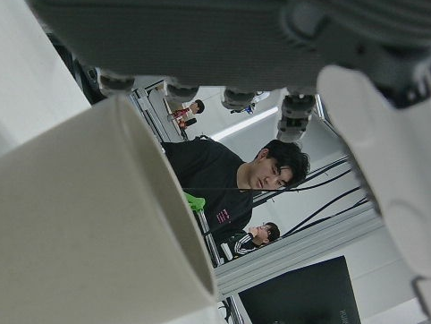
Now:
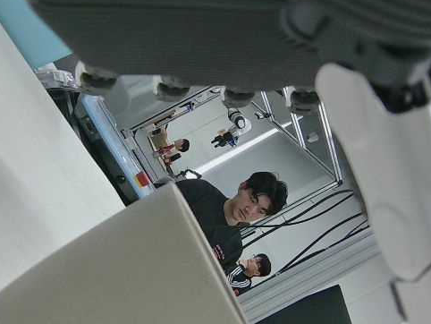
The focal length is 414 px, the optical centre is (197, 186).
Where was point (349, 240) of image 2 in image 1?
[357, 208]
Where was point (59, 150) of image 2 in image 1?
[50, 90]
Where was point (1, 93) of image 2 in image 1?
out of view
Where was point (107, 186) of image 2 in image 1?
hidden
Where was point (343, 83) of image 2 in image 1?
on the gripper
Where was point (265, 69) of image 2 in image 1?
on the gripper
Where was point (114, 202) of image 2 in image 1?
hidden
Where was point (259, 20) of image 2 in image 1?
on the gripper
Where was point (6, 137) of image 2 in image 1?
out of view
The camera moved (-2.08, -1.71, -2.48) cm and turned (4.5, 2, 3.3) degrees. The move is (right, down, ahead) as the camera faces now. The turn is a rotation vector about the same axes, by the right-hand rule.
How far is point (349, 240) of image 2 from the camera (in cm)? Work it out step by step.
In image 1: (357, 208)
Lens distortion: small
Corrected for the turn = (357, 208) rotated by (-4.5, -2, -3.3) degrees = (343, 231)
Disparity in y = 231 − 240 = -9 px, too small to triangulate
Depth ≈ 80.1 cm
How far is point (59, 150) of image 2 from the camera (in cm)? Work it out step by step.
In image 1: (50, 90)
Lens distortion: small
Corrected for the turn = (50, 90) rotated by (-4.5, -2, -3.3) degrees = (31, 132)
Disparity in x = 31 − 59 = -28 px
Pixels from centre = 31 − 197 = -166 px
Depth = (focal length × move right − pixels from centre × move ahead) / disparity = (414 × (-2.08) − (-166) × (-2.48)) / (-28) = (-861.12 − 411.68) / (-28) = -1272.8 / (-28) = 45.5 cm
